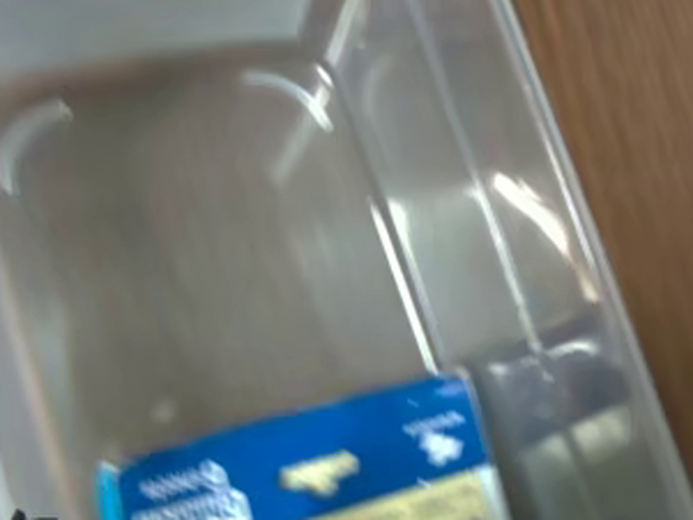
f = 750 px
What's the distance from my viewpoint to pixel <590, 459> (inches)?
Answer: 6.9
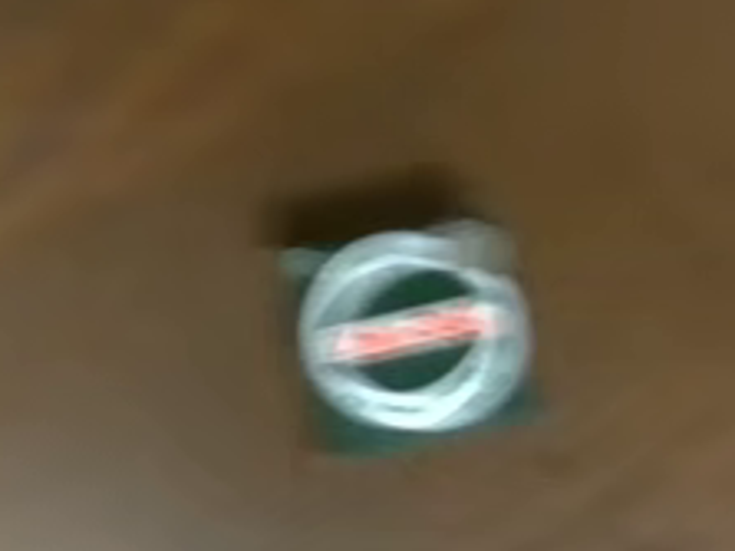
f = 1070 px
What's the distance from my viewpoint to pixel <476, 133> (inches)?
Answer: 13.7
